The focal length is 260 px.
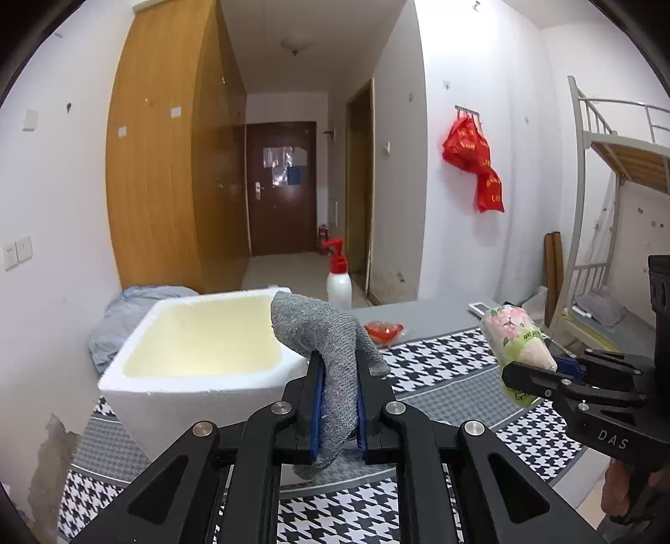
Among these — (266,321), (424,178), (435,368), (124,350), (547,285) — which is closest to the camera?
(124,350)

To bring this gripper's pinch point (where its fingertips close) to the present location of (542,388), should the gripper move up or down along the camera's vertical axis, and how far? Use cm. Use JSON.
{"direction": "down", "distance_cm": 2.6}

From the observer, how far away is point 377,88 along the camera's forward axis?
5.327ft

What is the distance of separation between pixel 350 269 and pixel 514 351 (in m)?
2.918

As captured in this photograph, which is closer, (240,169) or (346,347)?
(346,347)

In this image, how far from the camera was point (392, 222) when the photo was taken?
5.872 ft

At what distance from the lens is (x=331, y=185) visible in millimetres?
3396

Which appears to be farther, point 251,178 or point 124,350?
point 251,178

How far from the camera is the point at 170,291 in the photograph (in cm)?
120.4

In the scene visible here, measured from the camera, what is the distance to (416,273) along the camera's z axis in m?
1.538

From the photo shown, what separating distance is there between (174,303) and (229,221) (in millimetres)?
2161

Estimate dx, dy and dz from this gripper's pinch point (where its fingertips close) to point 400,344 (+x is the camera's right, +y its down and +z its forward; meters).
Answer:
(0.121, 0.067, 0.343)

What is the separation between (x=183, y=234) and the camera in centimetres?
119.4

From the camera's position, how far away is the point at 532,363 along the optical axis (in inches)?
5.30

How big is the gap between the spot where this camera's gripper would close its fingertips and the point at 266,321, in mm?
194

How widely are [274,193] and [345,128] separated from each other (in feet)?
4.841

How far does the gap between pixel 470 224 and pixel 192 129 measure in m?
1.729

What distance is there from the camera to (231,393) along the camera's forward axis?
6.01 inches

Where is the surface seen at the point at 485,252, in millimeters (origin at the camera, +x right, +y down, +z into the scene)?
(1019, -268, 1555)

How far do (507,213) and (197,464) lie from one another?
1998 millimetres

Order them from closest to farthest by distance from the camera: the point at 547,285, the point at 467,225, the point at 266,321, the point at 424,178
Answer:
the point at 266,321
the point at 424,178
the point at 467,225
the point at 547,285

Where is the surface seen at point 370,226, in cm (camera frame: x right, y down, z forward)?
(29.1, -56.8, 220.0)

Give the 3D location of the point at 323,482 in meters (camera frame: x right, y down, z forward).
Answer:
(-0.015, 0.210, 0.226)

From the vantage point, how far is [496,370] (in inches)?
15.08

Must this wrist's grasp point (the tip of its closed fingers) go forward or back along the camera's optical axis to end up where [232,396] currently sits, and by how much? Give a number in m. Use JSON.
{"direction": "forward", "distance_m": 0.023}

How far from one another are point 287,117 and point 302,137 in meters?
0.402
